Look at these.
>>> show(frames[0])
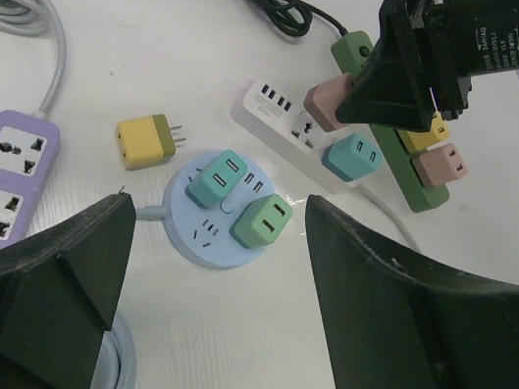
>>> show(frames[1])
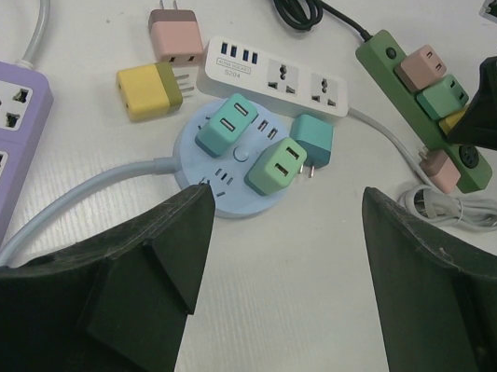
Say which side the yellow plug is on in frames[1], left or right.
left
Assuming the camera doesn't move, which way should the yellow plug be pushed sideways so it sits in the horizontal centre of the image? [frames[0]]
right
